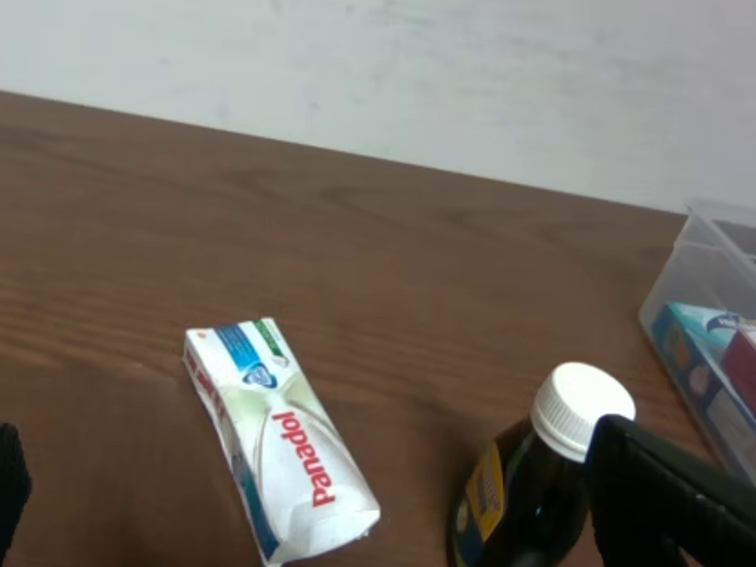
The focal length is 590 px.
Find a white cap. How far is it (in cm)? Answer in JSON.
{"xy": [582, 394], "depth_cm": 20.6}
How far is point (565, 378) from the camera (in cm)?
21.2
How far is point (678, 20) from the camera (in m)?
0.538
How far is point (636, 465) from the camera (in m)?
0.081
